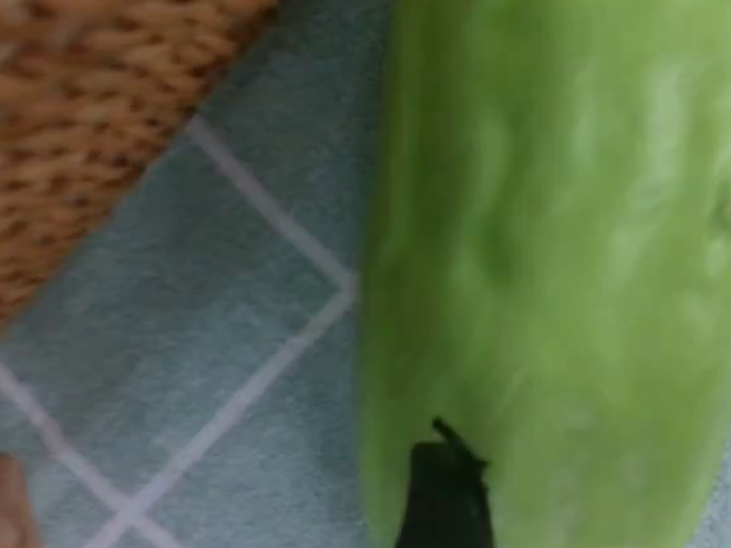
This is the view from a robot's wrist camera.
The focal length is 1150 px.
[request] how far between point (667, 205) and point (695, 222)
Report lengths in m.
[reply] 0.004 meters.
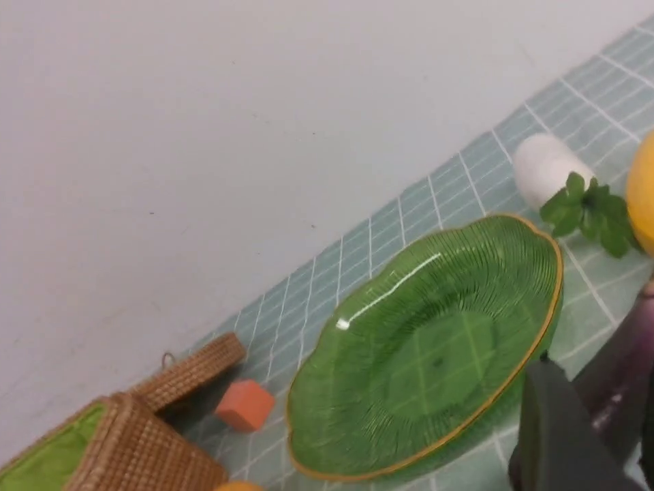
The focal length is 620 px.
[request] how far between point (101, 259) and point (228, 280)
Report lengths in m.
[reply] 0.174 meters.
